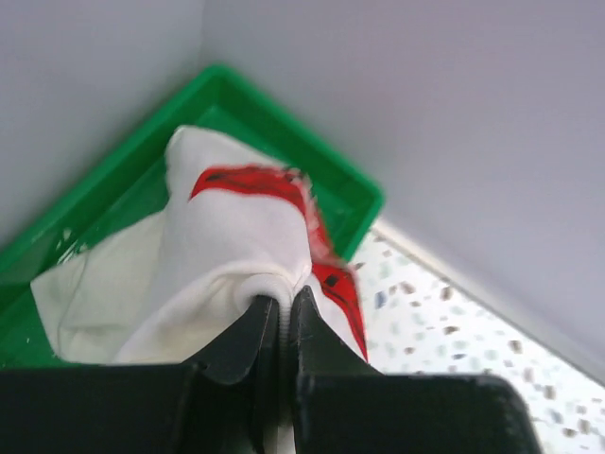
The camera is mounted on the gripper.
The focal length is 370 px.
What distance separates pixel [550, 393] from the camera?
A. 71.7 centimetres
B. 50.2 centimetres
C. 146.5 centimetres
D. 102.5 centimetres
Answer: B
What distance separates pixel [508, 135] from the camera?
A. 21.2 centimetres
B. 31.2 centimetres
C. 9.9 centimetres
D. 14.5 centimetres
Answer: B
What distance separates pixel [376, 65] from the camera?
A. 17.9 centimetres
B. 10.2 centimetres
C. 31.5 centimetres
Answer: C
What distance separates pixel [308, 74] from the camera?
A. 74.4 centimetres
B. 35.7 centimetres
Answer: B
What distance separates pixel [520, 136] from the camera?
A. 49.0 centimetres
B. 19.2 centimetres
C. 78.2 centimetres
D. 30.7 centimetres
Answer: D
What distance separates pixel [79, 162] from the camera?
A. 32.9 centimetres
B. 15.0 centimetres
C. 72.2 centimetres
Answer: A
